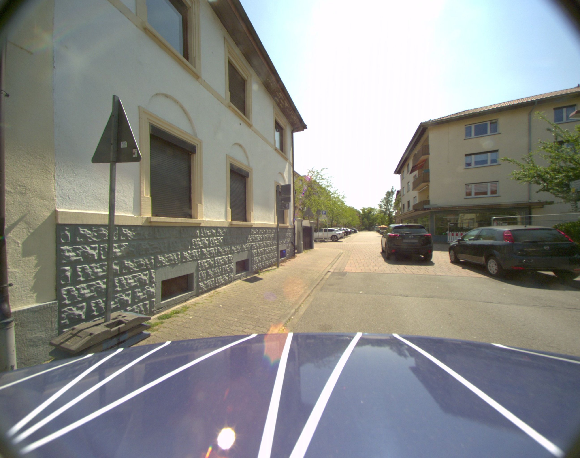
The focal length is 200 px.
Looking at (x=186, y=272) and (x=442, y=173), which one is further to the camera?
(x=442, y=173)

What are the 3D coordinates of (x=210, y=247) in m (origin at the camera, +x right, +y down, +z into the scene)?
(-1.80, 0.36, 4.57)

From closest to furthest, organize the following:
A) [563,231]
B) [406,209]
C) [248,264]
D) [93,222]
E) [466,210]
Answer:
[93,222], [248,264], [563,231], [466,210], [406,209]

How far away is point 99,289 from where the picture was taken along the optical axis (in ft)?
7.51

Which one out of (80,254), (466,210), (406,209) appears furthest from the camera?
(406,209)

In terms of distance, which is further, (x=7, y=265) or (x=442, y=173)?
(x=442, y=173)

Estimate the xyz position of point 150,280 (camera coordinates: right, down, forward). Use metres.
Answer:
(-2.26, 0.79, 3.26)

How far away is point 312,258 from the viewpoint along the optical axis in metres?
11.0

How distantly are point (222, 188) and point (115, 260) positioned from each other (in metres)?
2.75

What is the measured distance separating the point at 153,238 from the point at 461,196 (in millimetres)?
24976

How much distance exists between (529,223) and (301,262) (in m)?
21.5

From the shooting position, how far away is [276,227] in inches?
310

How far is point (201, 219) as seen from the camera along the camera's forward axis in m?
4.33

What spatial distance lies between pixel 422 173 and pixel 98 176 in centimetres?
2969

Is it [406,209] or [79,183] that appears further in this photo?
[406,209]

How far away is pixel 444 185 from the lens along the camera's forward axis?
66.2 ft

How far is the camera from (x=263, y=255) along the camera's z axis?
22.9ft

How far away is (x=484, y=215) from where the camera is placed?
18.9 m

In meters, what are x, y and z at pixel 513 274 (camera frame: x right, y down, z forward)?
(5.97, 1.17, 5.46)

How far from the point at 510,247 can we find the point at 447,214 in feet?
56.7

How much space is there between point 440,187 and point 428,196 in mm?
4662

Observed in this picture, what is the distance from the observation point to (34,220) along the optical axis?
2149 mm

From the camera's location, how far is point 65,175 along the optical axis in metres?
2.37
